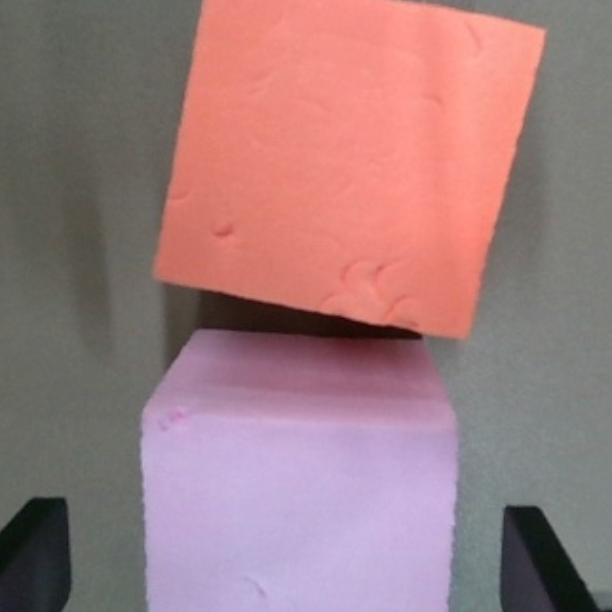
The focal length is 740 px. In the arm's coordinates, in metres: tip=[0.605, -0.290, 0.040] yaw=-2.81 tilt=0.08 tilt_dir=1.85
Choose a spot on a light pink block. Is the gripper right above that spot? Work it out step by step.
Light pink block: at (299, 455)
Where the gripper would land: (286, 543)
Offset right in the image ≈ 0.004 m
Offset up in the image ≈ 0.028 m
Image right, in the arm's axes = (cos(yaw), sin(yaw)) = (cos(-2.81), sin(-2.81)) = (-0.946, -0.326)
Image up, in the arm's axes = (-sin(yaw), cos(yaw)) = (0.326, -0.946)
Move = offset right · image right + offset up · image up = 0.004 · (-0.946, -0.326) + 0.028 · (0.326, -0.946) = (0.005, -0.028) m
Target = tip + move = (0.605, -0.290) + (0.005, -0.028) = (0.610, -0.318) m
Length of the move = √(0.005² + (-0.028)²) = 0.028 m
Lined up (within 0.02 m)? 0.028 ≥ 0.02, so no
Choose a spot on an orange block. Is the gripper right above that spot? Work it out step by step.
Orange block: at (350, 128)
Where the gripper would land: (286, 543)
Offset right in the image ≈ 0.015 m
Offset up in the image ≈ 0.091 m
Image right, in the arm's axes = (cos(yaw), sin(yaw)) = (cos(-2.81), sin(-2.81)) = (-0.946, -0.326)
Image up, in the arm's axes = (-sin(yaw), cos(yaw)) = (0.326, -0.946)
Move = offset right · image right + offset up · image up = 0.015 · (-0.946, -0.326) + 0.091 · (0.326, -0.946) = (0.015, -0.091) m
Target = tip + move = (0.605, -0.290) + (0.015, -0.091) = (0.620, -0.381) m
Length of the move = √(0.015² + (-0.091)²) = 0.092 m
Lined up (within 0.02 m)? 0.092 ≥ 0.02, so no
